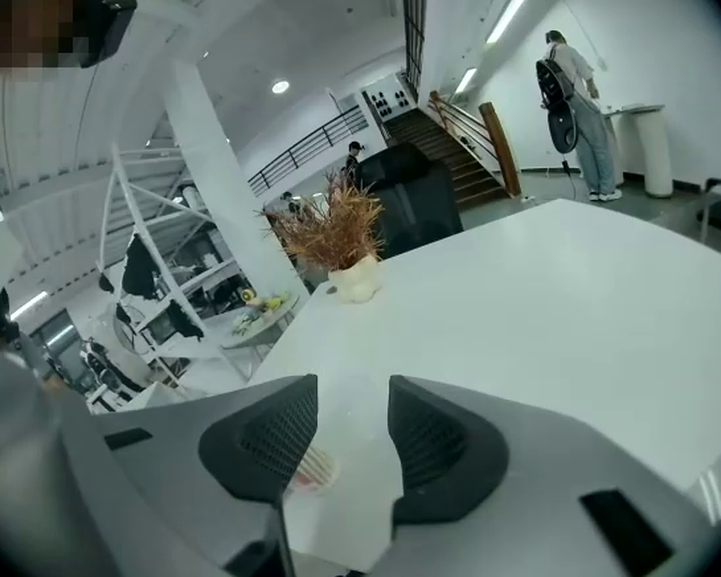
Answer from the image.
Could you estimate how far the pot at pixel (356, 279) is from the camera? Round it. Tell me briefly.
About 40 centimetres from the camera.
Which of these two is further from the camera: pixel (484, 373), pixel (220, 342)? Tell me briefly.
Pixel (220, 342) is deeper.
is pixel (283, 188) more distant from the lens than pixel (382, 140)
Yes.
Roughly how much farther back than pixel (338, 315) is pixel (500, 115)? Round it. Tell me briefly.
by 234 centimetres
What's the 3D distance the pot at pixel (356, 279) to pixel (484, 373)? Round it. Tell me briefly.
roughly 28 centimetres
Guess how far pixel (226, 164) is from the lens. Round it. Tell me briefly.
Roughly 102 centimetres from the viewpoint.
What's the spatial distance between pixel (338, 315) and pixel (500, 115)? Round it. Tell me briefly.
That's roughly 514 centimetres.
